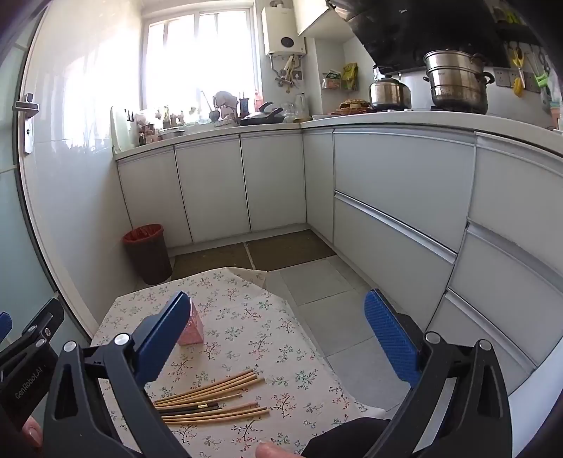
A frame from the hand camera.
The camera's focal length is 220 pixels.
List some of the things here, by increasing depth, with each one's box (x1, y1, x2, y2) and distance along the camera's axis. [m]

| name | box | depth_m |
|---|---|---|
| wooden chopstick | [158, 373, 258, 406] | 0.346 |
| pink box | [178, 299, 204, 345] | 0.451 |
| stainless steel pot | [369, 77, 412, 110] | 0.784 |
| brown trash can | [122, 224, 172, 285] | 1.002 |
| brown floor mat | [171, 243, 252, 280] | 1.288 |
| black frying pan | [240, 102, 284, 126] | 1.294 |
| green yellow bag | [342, 63, 358, 91] | 1.308 |
| brown floor mat | [247, 230, 335, 271] | 1.361 |

